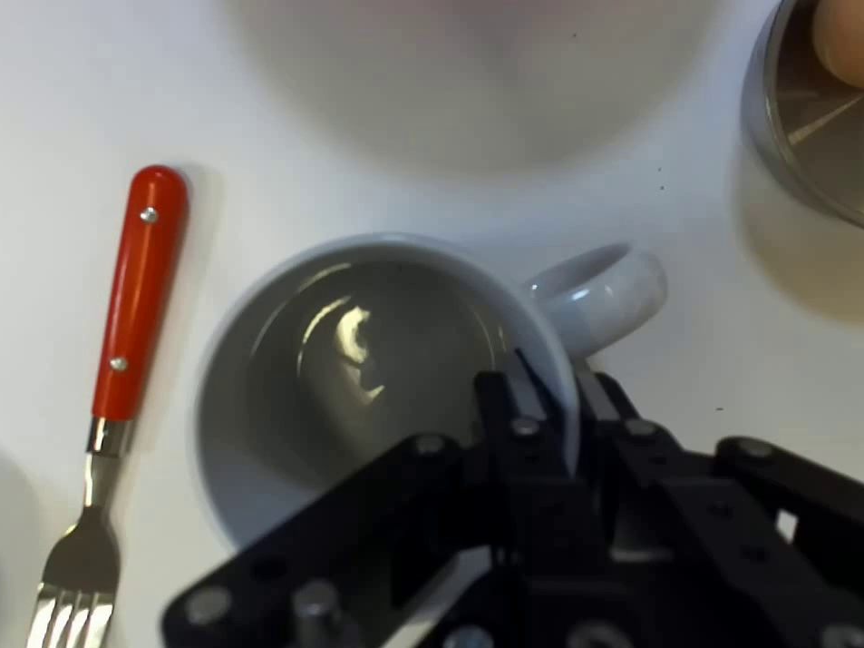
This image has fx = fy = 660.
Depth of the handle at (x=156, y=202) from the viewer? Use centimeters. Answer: ~21.9cm
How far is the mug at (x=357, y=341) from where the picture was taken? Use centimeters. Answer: ~20.7cm
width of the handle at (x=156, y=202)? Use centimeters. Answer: ~1.7cm
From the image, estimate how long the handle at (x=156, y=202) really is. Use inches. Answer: ~3.5in
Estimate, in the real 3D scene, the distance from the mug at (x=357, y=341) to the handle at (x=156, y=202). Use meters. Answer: ~0.082m
